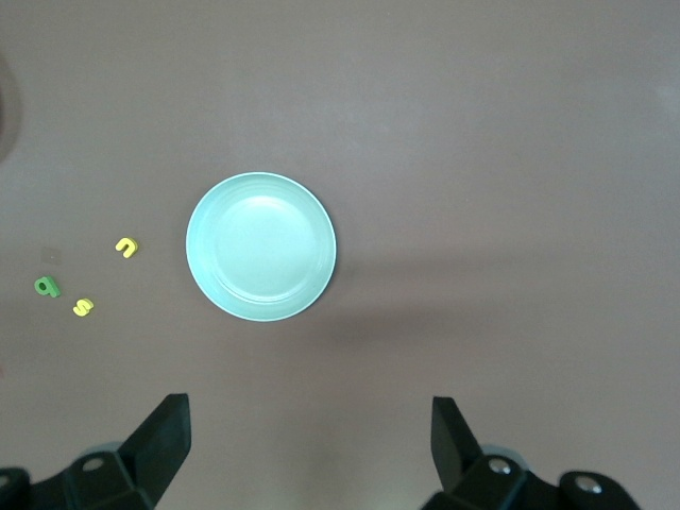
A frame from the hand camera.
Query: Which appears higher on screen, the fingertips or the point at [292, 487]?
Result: the fingertips
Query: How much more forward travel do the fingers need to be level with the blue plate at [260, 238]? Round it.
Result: 40 centimetres
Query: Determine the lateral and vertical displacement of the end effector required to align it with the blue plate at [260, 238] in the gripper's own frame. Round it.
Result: left by 10 centimetres, then up by 4 centimetres
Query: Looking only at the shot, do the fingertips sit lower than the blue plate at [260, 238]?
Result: yes
